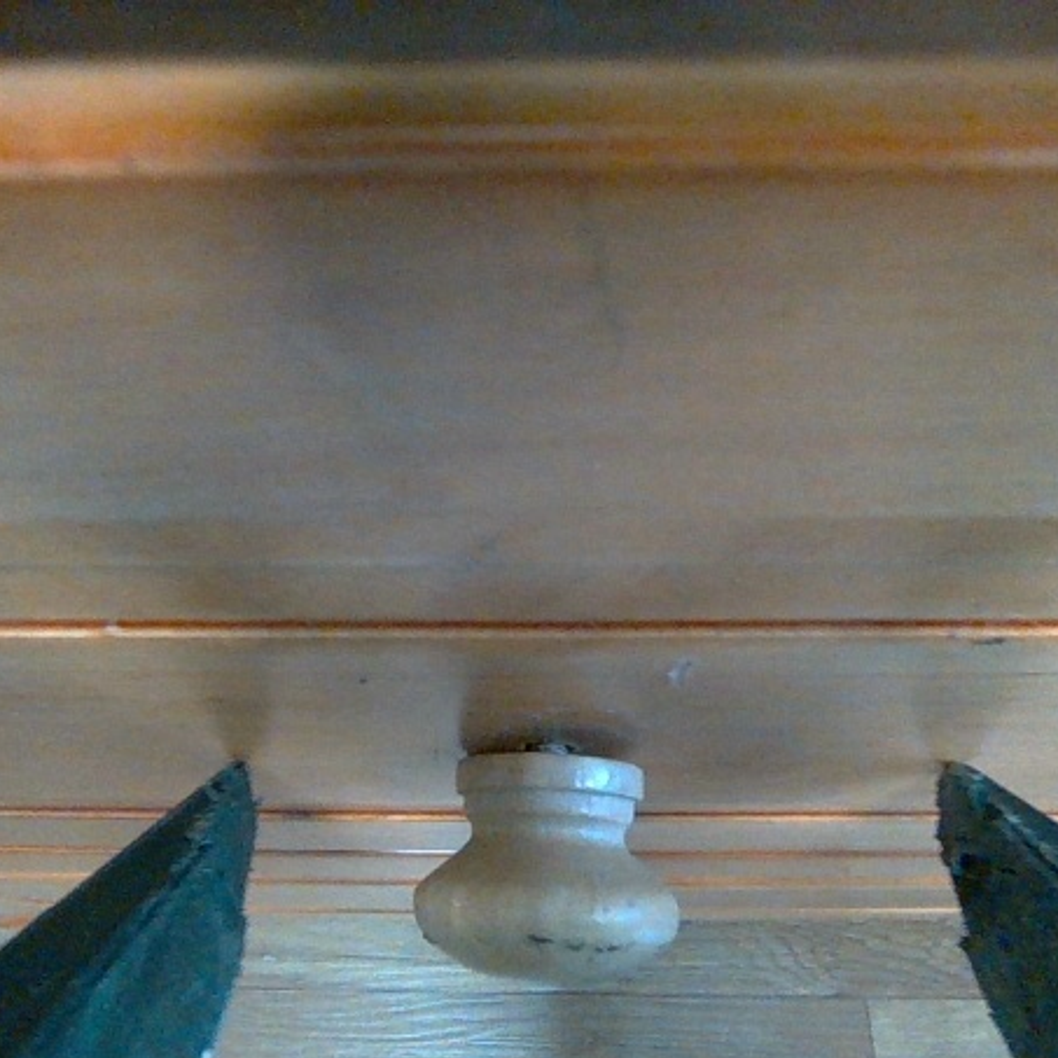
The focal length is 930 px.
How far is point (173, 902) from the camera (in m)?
0.08
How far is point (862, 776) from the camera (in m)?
0.10
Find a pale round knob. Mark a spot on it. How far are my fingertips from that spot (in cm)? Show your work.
Where the fingertips would meet: at (579, 780), depth ≈ 10.0 cm
Pale round knob: at (550, 862), depth ≈ 8.8 cm
Forward = object depth − fingertip depth = 8.8 − 10.0 = -1.2 cm
Right of the fingertips ≈ -0.4 cm
Down from the fingertips ≈ 0.5 cm
Total distance = √(forward² + right² + down²) = √((-1.2)² + (-0.4)² + 0.5²) = 1.4 cm
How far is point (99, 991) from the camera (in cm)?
6.7
